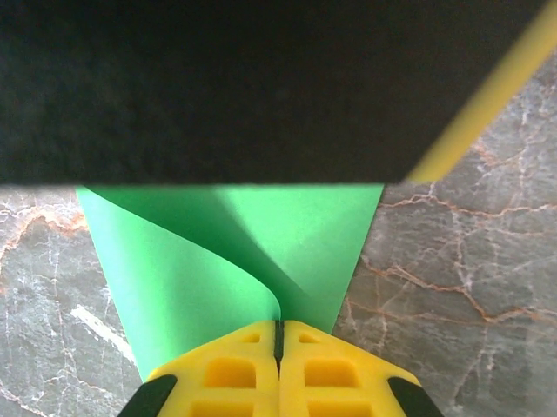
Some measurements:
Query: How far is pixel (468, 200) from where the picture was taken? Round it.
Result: 8 centimetres
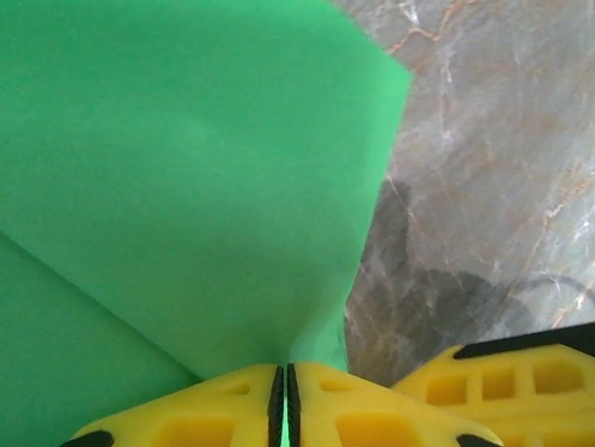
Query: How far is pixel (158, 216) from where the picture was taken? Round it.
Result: 7 centimetres
